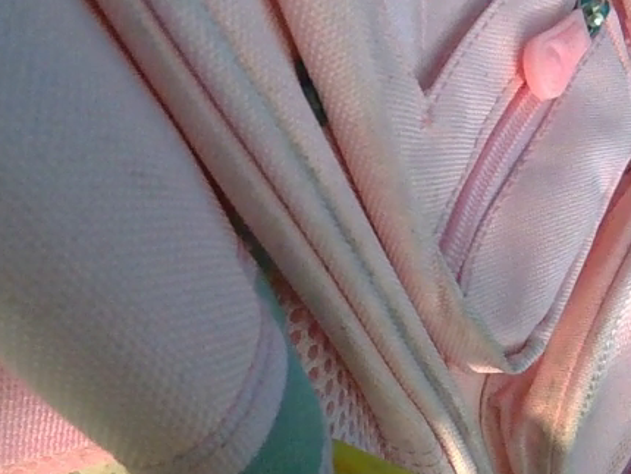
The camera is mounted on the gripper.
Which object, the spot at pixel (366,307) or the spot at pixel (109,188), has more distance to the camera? the spot at pixel (366,307)
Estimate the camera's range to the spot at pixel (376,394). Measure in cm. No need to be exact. 11 centimeters
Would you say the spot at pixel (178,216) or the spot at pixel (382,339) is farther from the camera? the spot at pixel (382,339)
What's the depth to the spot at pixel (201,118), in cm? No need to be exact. 8 centimeters
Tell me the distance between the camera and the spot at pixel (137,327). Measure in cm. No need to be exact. 5 centimeters
